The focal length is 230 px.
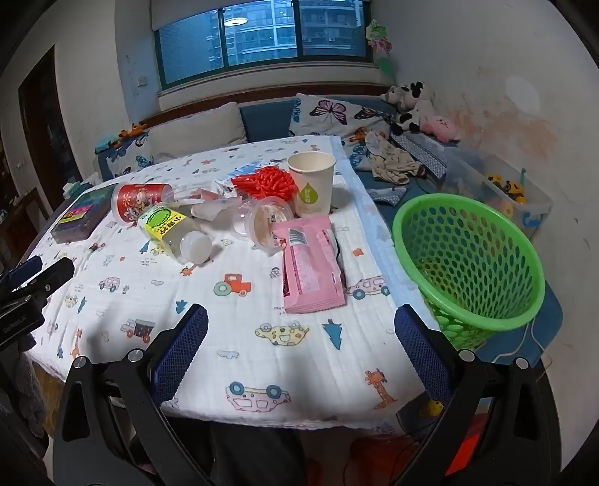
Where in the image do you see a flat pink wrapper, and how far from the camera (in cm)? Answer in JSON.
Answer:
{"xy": [313, 267], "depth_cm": 23.3}

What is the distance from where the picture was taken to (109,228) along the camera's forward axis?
0.386 m

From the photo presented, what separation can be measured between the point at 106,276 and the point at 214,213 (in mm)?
221

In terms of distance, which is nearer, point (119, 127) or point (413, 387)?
point (413, 387)

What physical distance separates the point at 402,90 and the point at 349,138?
0.542 meters

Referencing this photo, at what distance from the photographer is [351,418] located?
0.480ft

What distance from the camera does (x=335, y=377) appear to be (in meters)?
0.170

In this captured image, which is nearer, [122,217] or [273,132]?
[122,217]

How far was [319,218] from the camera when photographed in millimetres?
308

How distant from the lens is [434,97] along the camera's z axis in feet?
3.376

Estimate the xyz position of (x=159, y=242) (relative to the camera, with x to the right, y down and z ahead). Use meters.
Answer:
(-0.201, 0.002, 0.284)

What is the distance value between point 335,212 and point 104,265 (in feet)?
1.344

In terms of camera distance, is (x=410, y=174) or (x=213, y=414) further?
(x=410, y=174)

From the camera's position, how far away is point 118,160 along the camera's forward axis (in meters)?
1.133

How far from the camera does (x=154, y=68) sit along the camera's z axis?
54.30 inches

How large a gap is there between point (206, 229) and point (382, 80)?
2153mm

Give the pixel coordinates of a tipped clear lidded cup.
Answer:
[268,224]

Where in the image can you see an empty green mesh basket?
(472,257)

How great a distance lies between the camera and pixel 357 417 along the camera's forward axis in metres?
0.146

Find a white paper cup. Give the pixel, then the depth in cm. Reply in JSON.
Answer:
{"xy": [313, 182], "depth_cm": 28.7}

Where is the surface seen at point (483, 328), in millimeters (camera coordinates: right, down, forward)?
(190, 92, 173)
